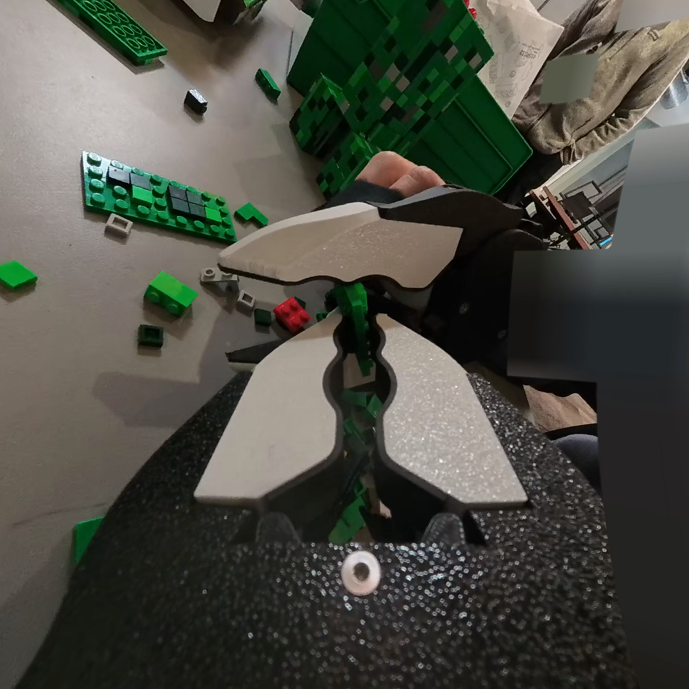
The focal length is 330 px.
The spot at (74, 144) lies at roughly 15.2 centimetres from the camera.
The camera depth at the green lego assembly near (352, 309) is 12.0 centimetres.
From the lens, the spot at (19, 437) is about 9.7 centimetres away.
The camera is separated from the spot at (162, 145) by 18.6 centimetres.
The spot at (240, 134) appears at a camera distance of 24.1 centimetres.
